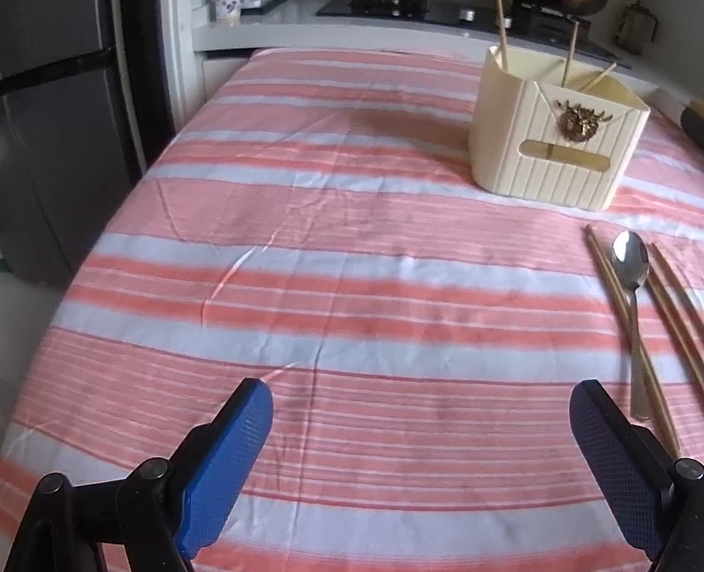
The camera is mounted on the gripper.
(1) If you measured from the camera, how much farther would the spot at pixel x=357, y=241 be than the spot at pixel x=318, y=377? A rough figure will do.
Solution: About 3 inches
(2) 30 inches — is the spot at pixel x=471, y=110 closer than that to the camera? Yes or no?
Solution: Yes
(3) Distance of the spot at pixel x=619, y=390 from the lens? A rough figure will do.
Solution: About 9 inches
(4) What's the as-the-crow-flies distance from the spot at pixel x=471, y=110 to the spot at pixel x=699, y=203? A rough figure will do.
Solution: About 14 inches
(5) how far away is the spot at pixel x=693, y=166 from the spot at pixel x=357, y=241
A rough figure will do.
Solution: About 24 inches
(6) How far are the spot at pixel x=619, y=390 and the spot at pixel x=318, y=377 from each other? A rough figure will do.
Solution: About 8 inches
(7) Give the range difference of the spot at pixel x=693, y=166 relative to the spot at pixel x=72, y=286. A rough figure will do.
Solution: About 8 inches
